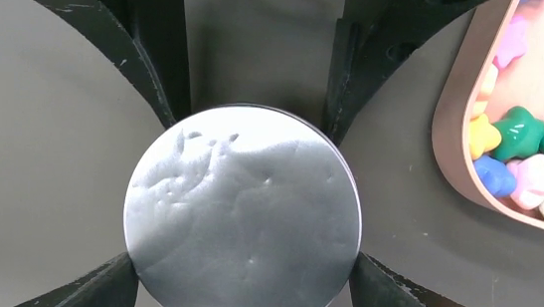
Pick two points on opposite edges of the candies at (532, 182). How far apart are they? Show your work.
Real span ≈ 2.0 cm
Opposite edges: (527, 160), (538, 205)
Span in pixels = √((538 − 527)² + (205 − 160)²) = 46 px
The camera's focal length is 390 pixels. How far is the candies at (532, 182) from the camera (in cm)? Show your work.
Depth = focal length × real span ÷ span in pixels = 390 × 2.0 ÷ 46 = 17.0 cm
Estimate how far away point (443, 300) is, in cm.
10.6
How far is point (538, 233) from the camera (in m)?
0.19
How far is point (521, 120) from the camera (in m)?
0.17
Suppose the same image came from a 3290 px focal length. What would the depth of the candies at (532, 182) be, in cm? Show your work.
Depth = focal length × real span ÷ span in pixels = 3290 × 2.0 ÷ 46 = 143.0 cm
